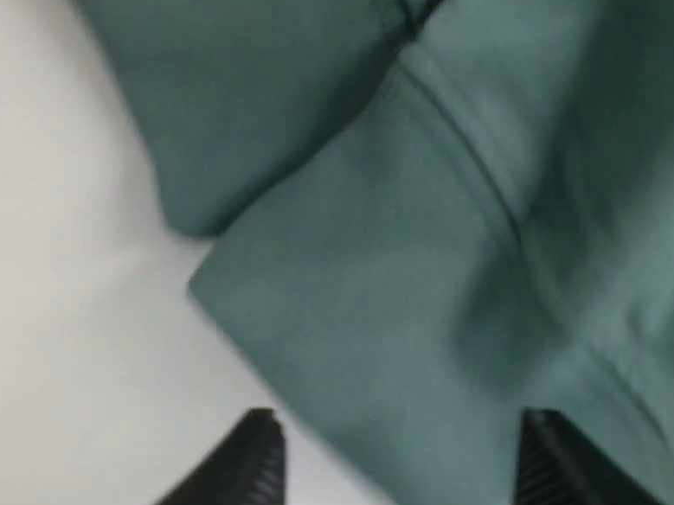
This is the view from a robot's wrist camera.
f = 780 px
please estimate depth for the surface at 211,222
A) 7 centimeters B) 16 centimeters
B)
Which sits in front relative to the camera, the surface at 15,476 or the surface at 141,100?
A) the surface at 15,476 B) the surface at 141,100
B)
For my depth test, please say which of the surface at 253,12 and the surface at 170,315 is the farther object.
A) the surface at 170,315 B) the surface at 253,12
A)
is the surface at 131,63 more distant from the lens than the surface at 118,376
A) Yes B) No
B)
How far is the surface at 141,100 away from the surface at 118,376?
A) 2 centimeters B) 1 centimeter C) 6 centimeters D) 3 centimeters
C)
